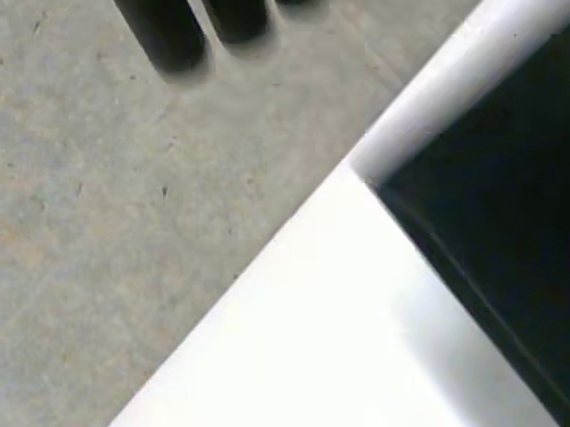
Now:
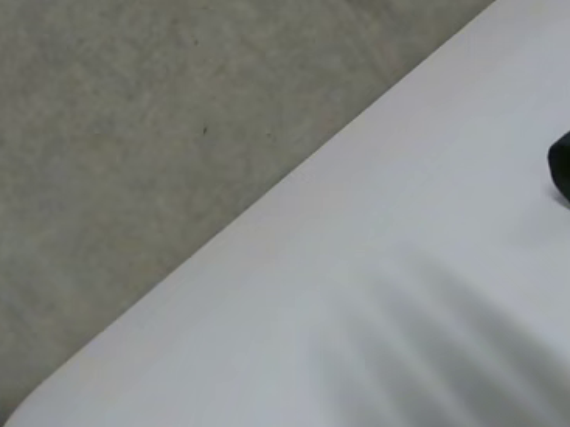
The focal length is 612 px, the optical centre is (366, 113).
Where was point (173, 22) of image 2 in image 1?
[97, 57]
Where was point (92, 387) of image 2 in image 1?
out of view
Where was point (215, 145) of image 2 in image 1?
[180, 205]
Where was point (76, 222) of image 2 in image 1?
[15, 334]
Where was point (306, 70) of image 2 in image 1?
[284, 90]
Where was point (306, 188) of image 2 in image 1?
[302, 249]
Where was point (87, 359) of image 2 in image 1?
out of view
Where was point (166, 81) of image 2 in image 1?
[102, 134]
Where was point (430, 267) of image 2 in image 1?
[480, 416]
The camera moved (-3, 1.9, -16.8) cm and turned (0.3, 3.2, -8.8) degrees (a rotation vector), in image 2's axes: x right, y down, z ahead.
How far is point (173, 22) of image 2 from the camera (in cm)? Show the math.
Same point in image 1: (97, 57)
Lens distortion: small
Corrected for the turn = (97, 57) rotated by (-0.3, -3.2, 8.8) degrees = (67, 15)
Parallax in x = 67 - 173 = -106 px
Pixels from centre = 67 - 366 = -299 px
Depth = (focal length * move right - pixels from centre * move ahead) / parallax = (612 * (-3) - (-299) * (-16.8)) / (-106) = (-1836 - 5023.2) / (-106) = -6859.2 / (-106) = 64.7 cm
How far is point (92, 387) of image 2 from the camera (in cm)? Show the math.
Same point in image 1: out of view, so can't triangulate
Depth: about 55.2 cm
